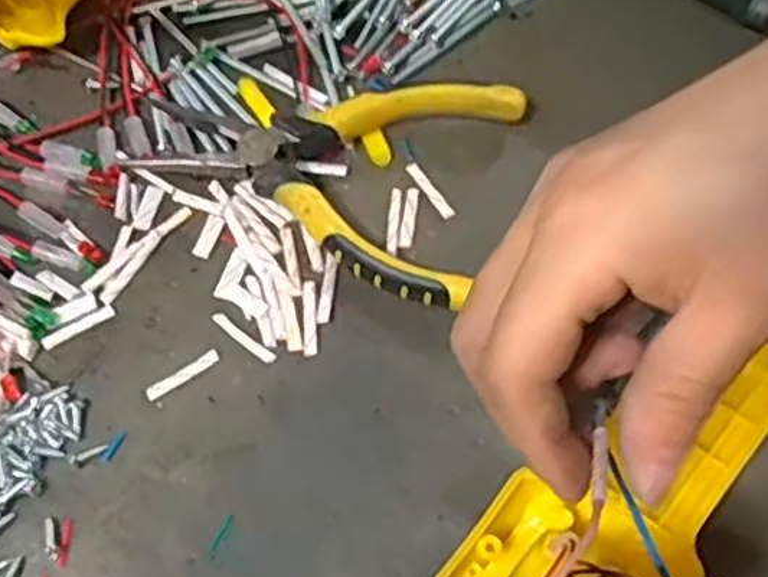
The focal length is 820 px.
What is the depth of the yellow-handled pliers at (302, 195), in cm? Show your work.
Edges: (126, 163), (468, 278)
Actual span parallel to the image plane ≈ 14.0 cm
Span in pixels = sqrt((468 - 126)^2 + (278 - 163)^2) = 361 px
Depth = focal length * actual span / span in pixels = 820 * 14.0 / 361 = 31.8 cm
